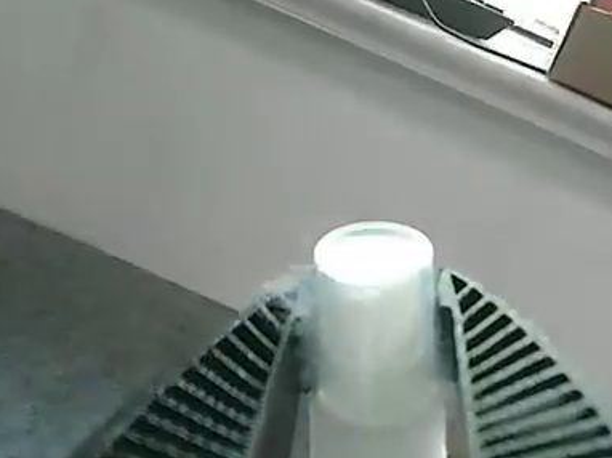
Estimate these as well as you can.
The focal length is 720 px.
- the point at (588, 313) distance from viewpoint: 52 cm.
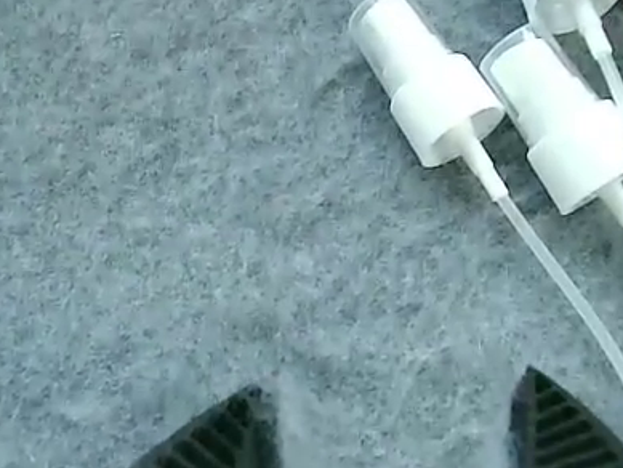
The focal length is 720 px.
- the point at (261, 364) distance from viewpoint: 18 cm.
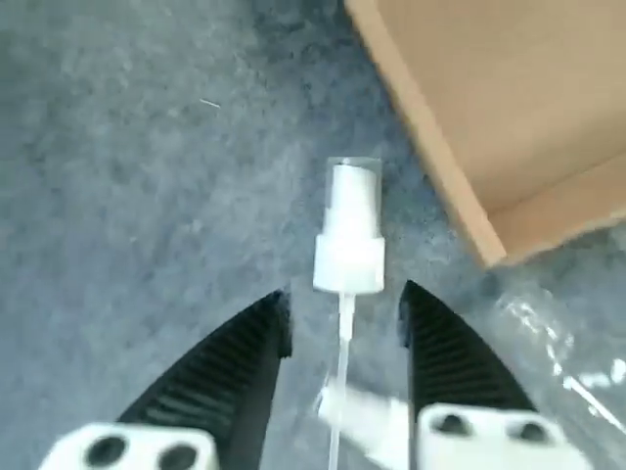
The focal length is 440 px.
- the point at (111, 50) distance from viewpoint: 15 cm.
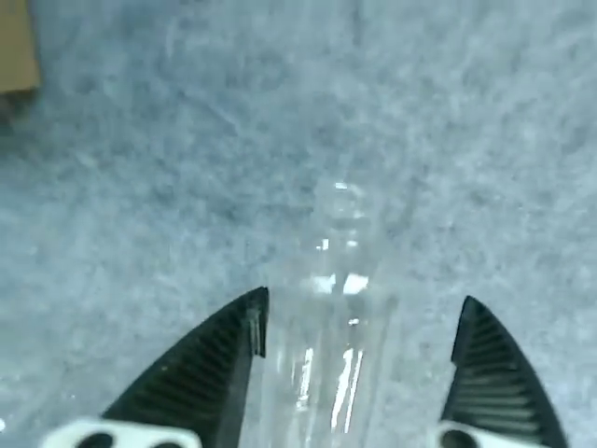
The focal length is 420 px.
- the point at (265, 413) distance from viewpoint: 17 cm.
